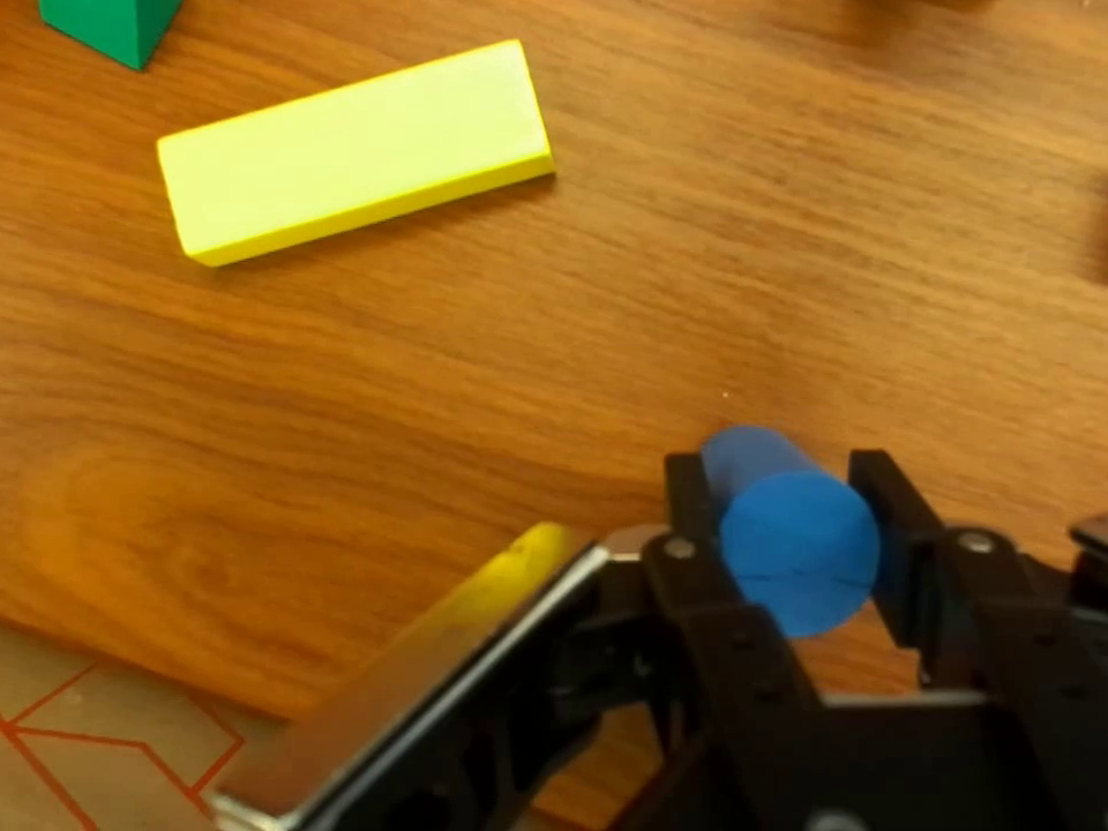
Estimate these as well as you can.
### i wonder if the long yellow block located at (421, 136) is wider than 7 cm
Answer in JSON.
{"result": false}

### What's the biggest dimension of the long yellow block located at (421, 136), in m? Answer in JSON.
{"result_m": 0.093}

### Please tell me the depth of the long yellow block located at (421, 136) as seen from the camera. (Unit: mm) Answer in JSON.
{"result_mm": 207}

